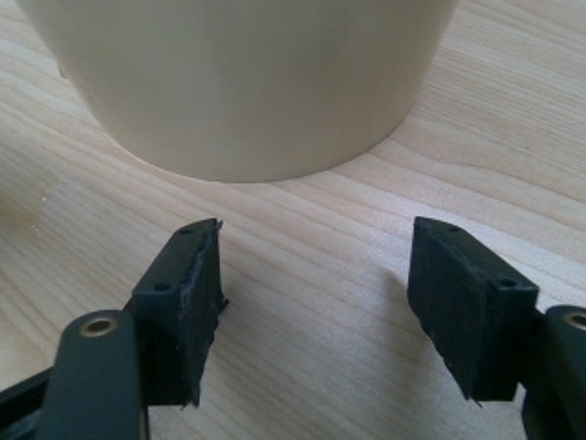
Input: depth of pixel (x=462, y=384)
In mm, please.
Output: 72 mm
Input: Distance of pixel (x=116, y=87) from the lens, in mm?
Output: 102 mm
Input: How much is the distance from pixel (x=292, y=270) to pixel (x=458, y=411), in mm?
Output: 54 mm
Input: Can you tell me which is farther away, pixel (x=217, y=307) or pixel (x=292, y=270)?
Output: pixel (x=292, y=270)
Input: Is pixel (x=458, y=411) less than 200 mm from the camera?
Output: yes
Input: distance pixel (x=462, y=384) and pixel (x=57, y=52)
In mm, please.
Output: 124 mm
